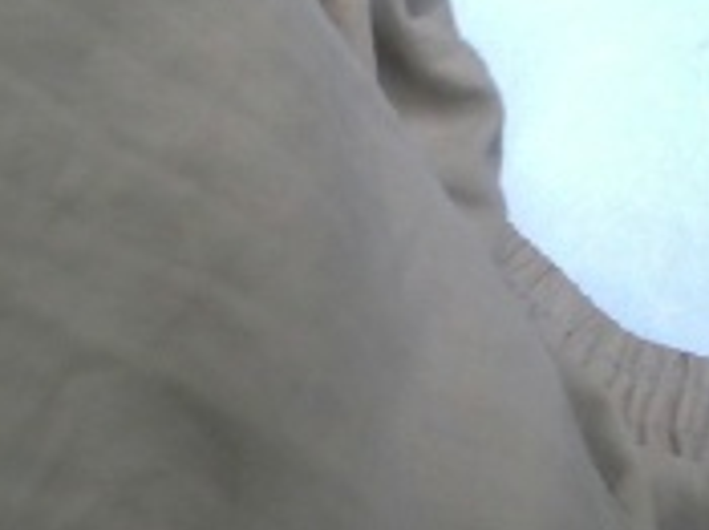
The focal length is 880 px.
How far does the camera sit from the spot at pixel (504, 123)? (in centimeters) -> 20.4 centimeters
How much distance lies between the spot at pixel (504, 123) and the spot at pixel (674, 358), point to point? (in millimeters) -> 67 millimeters
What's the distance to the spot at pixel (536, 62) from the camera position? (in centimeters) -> 21.5 centimeters
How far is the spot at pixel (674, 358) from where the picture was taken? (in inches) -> 6.6 inches
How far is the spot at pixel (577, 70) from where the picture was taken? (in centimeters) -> 21.7 centimeters
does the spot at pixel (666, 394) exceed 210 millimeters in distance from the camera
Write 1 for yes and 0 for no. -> 0
